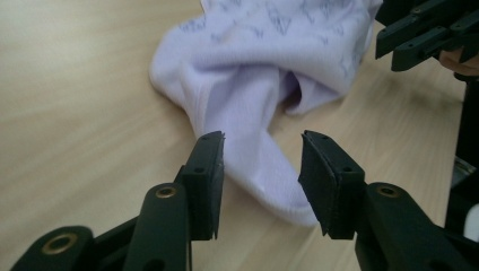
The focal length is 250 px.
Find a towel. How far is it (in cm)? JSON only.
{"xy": [261, 52], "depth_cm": 16.2}
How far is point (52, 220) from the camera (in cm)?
12.2
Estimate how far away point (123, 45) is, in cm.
21.2
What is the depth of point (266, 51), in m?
0.164
